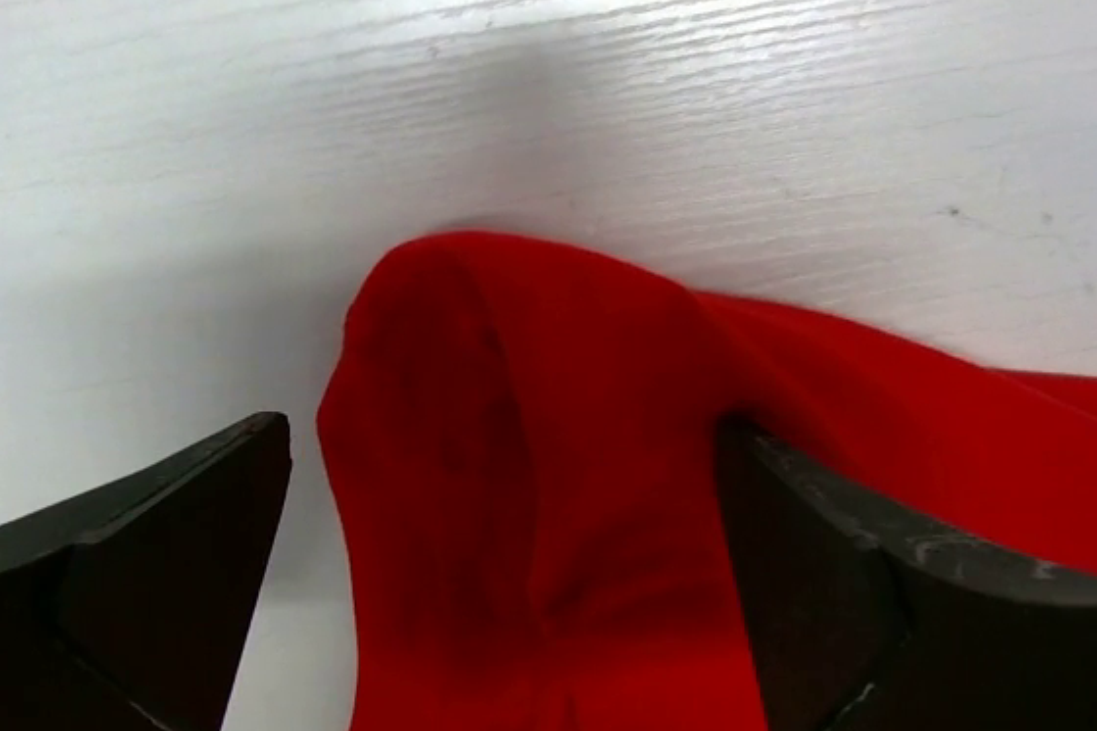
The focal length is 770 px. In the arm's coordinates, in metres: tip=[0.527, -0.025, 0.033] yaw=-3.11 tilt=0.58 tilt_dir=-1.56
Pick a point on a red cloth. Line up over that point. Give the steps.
Red cloth: pixel (529, 390)
Spot straight below the gripper: (499, 423)
Offset right in the image ~ 0.006 m
Offset up in the image ~ 0.009 m
Image right, in the arm's axes = (cos(yaw), sin(yaw)) = (cos(-3.11), sin(-3.11)) = (-1.000, -0.032)
Image up, in the arm's axes = (-sin(yaw), cos(yaw)) = (0.032, -1.000)
Move = offset right * image right + offset up * image up = 0.006 * (-1.000, -0.032) + 0.009 * (0.032, -1.000) = (-0.006, -0.009) m
Target = tip + move = (0.527, -0.025) + (-0.006, -0.009) = (0.521, -0.034) m
Length of the move = sqrt((-0.006)**2 + (-0.009)**2) = 0.011 m
Lined up before the move (within 0.02 m)? 0.011 < 0.02, so yes
